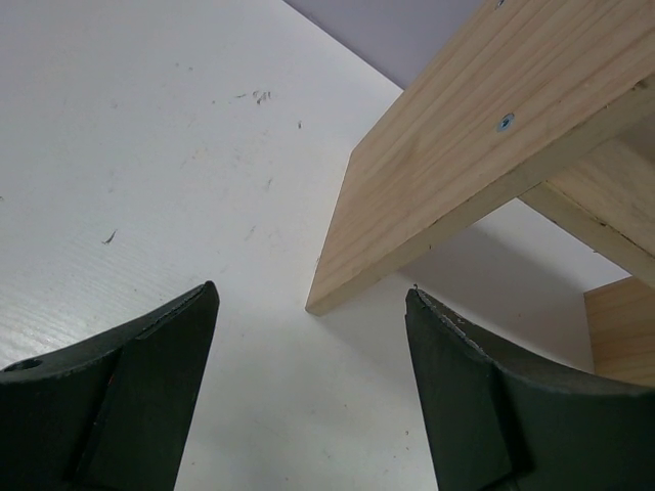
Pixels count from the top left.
Between point 27,119 and point 416,228, the one lying at greater depth is point 27,119.
Of point 145,392 and point 416,265, the one sitting further away is point 416,265.
Of point 559,250 and point 192,435, nearest the camera position is point 192,435.
The z-distance from the camera to point 103,25 is 36 cm.
From point 559,250 to point 416,228 it is 44 cm.
